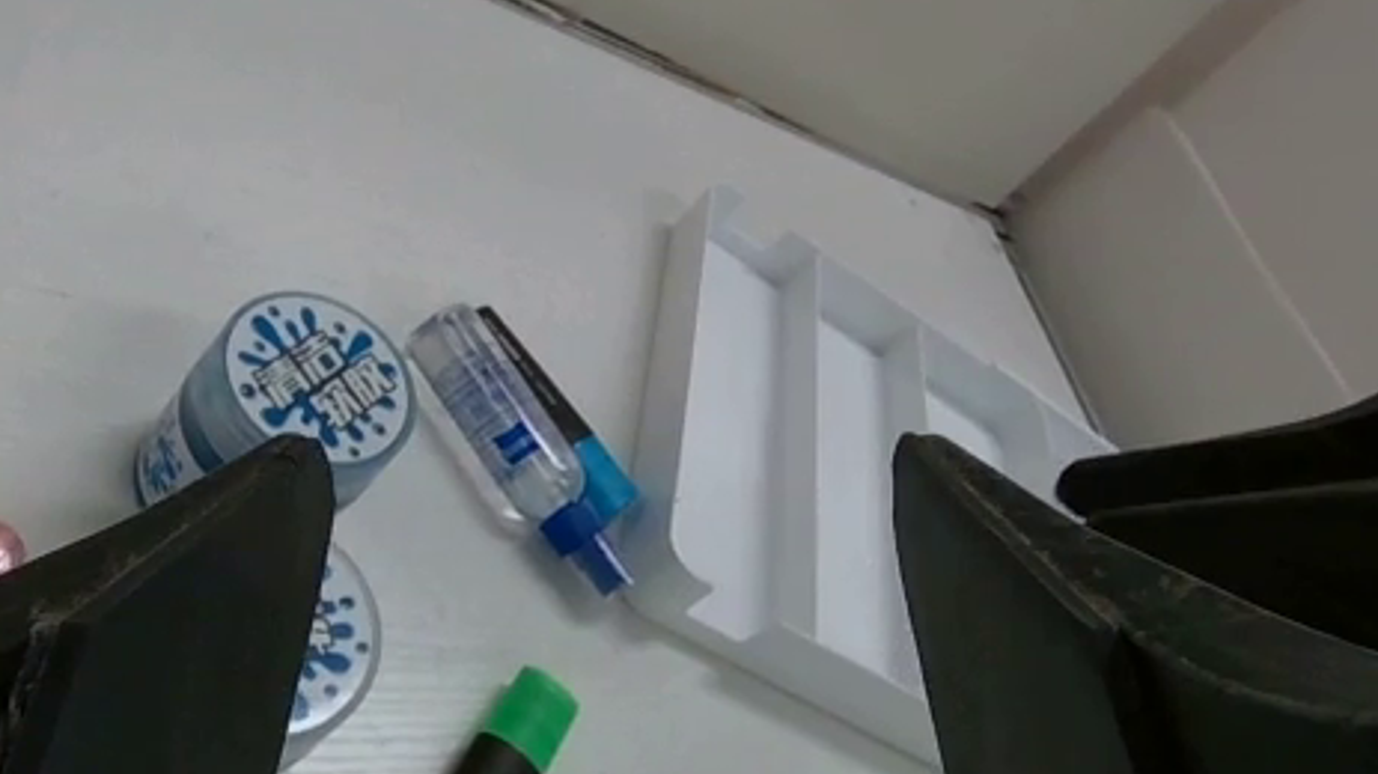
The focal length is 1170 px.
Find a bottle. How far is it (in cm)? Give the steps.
Location: (516, 445)
Edges: (432, 320), (616, 587)
Size in the image = √((616 - 432)² + (587 - 320)²) = 324 px
Actual size ≈ 12.6 cm
Distance = focal length · actual size / size in the image = 1170 · 12.6 / 324 = 45.5 cm
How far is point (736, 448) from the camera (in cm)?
56.6
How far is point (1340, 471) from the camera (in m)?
0.277
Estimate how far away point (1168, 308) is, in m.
0.896
